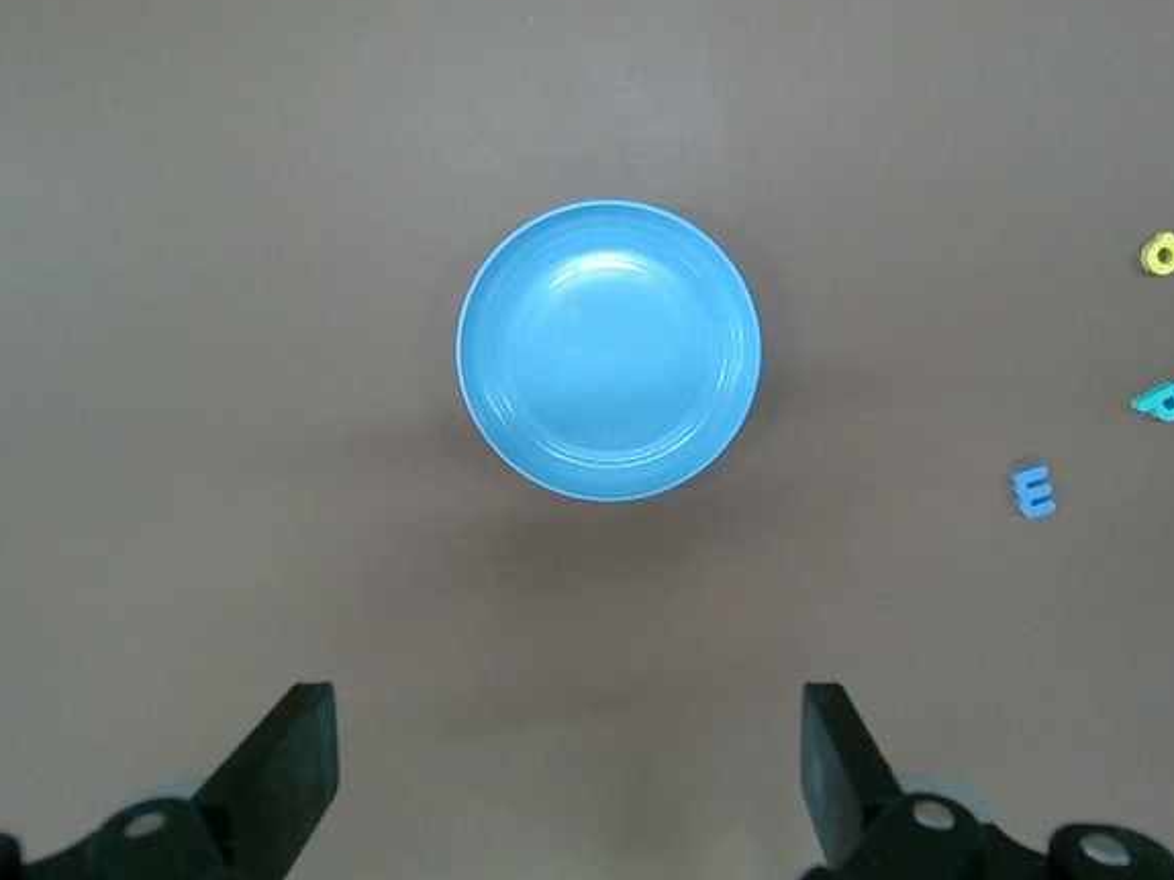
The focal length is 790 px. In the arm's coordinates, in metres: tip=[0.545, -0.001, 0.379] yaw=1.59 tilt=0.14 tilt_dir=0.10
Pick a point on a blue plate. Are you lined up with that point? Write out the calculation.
Blue plate: pixel (609, 350)
Spot straight below the gripper: (598, 366)
Offset right in the picture ≈ 0.008 m
Offset up in the picture ≈ 0.011 m
Picture right, in the arm's axes = (cos(yaw), sin(yaw)) = (cos(1.59), sin(1.59)) = (-0.019, 1.000)
Picture up, in the arm's axes = (-sin(yaw), cos(yaw)) = (-1.000, -0.019)
Move = offset right × picture right + offset up × picture up = 0.008 × (-0.019, 1.000) + 0.011 × (-1.000, -0.019) = (-0.011, 0.008) m
Goal = tip + move = (0.545, -0.001) + (-0.011, 0.008) = (0.534, 0.007) m
Distance to move = √((-0.011)² + 0.008²) = 0.014 m
Lined up (within 0.02 m)? 0.014 < 0.02, so yes
